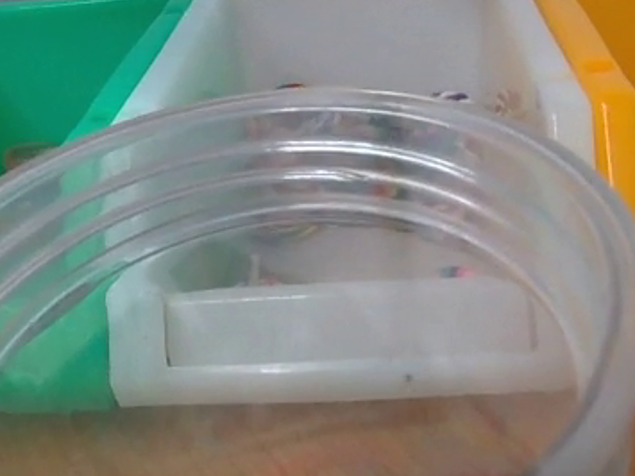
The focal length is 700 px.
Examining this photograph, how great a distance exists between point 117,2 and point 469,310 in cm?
20.2

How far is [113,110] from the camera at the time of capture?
0.197m

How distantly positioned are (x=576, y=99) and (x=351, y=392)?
0.088 meters

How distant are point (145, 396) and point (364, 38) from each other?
0.178 m

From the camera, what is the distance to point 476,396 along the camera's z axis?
0.590 feet

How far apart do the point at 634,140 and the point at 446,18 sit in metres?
0.138

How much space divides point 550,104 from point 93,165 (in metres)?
0.110

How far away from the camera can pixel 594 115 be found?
6.46 inches

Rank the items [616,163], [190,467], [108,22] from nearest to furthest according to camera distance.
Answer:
[616,163]
[190,467]
[108,22]

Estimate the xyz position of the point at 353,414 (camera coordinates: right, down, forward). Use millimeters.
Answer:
(10, 48, 189)

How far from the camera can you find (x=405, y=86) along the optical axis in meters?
0.299

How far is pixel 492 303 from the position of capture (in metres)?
0.166

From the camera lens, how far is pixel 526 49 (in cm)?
19.8

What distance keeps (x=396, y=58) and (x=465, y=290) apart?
151 mm

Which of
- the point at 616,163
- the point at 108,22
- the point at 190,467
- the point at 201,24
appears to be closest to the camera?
the point at 616,163

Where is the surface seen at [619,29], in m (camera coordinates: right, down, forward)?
(0.119, -0.082, 0.277)

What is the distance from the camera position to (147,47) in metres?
0.235

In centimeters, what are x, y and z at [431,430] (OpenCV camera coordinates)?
(3.0, 5.0, 18.0)

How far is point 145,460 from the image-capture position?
0.186m

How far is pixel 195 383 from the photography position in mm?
171

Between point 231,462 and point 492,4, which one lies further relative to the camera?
point 492,4

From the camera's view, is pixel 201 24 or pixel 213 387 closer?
pixel 213 387

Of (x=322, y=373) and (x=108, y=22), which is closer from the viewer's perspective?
(x=322, y=373)
